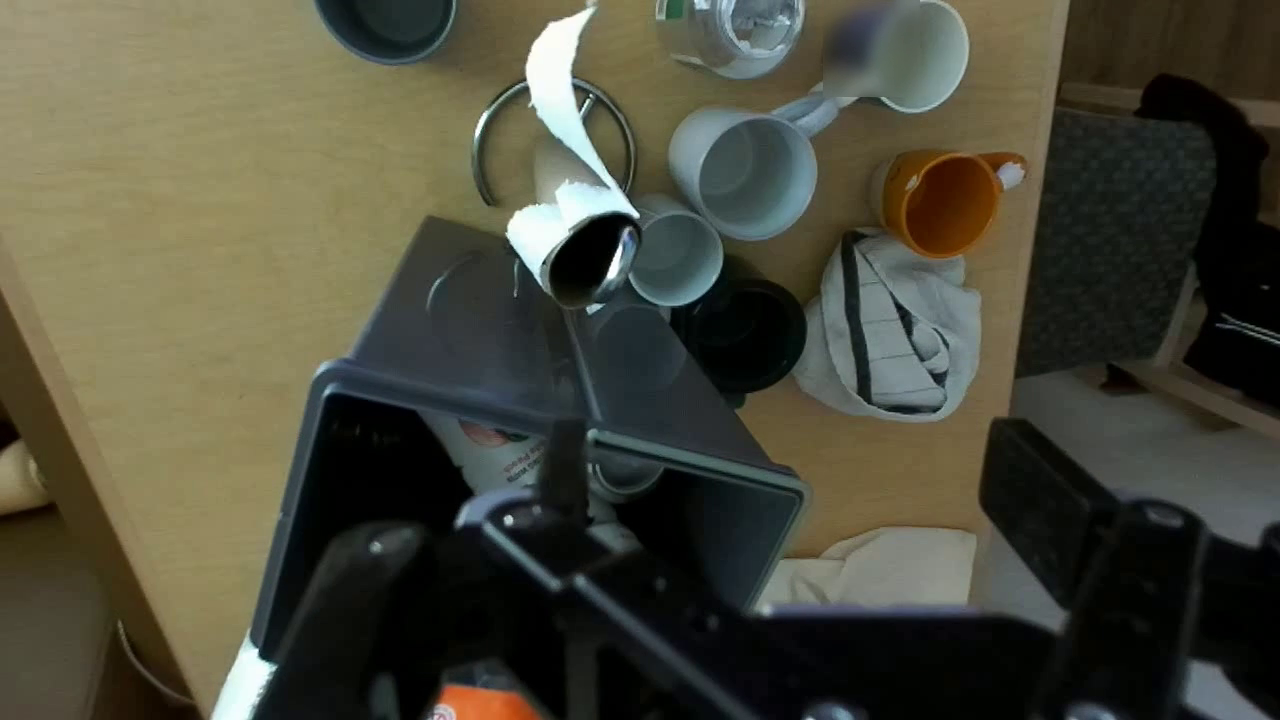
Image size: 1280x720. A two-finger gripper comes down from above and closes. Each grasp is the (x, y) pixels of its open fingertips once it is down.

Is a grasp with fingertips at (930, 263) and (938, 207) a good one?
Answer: Yes

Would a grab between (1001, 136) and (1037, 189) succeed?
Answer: No

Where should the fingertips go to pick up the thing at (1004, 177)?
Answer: [[898, 251], [922, 143]]

